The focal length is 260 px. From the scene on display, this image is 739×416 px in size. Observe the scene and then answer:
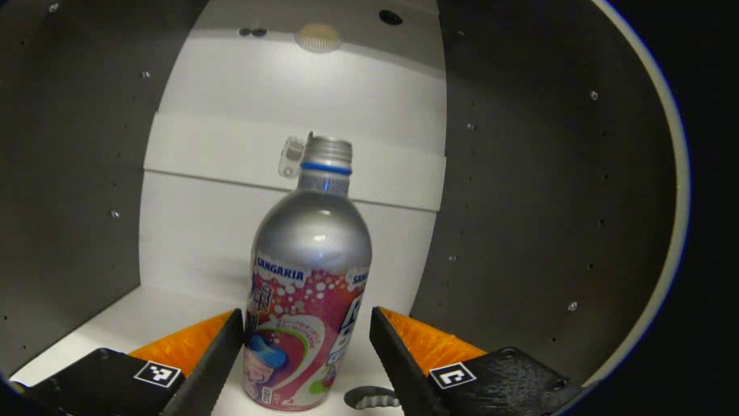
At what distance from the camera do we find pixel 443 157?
30.9cm

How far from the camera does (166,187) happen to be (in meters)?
0.211

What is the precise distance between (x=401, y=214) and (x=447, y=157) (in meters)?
0.095

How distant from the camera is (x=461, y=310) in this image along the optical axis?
217 millimetres

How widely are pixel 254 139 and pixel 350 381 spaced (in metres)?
0.274

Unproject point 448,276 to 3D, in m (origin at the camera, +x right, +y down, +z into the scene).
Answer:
(0.085, 0.080, 0.255)

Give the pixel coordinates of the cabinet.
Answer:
(41, 172)

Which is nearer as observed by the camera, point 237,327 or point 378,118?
point 237,327

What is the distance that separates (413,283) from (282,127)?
0.258 metres

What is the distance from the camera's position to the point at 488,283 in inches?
7.68

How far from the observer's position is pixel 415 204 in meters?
0.299

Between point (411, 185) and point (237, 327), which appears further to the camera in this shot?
point (411, 185)

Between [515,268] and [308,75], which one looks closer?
[515,268]

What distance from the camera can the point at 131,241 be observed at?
0.611ft

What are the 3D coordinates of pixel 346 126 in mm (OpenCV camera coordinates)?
(-22, -101, 270)

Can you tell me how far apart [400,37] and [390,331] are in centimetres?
38.5

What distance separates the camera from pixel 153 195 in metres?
0.206

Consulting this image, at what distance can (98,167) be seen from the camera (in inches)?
4.77

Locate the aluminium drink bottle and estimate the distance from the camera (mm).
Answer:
[307, 294], 103 mm
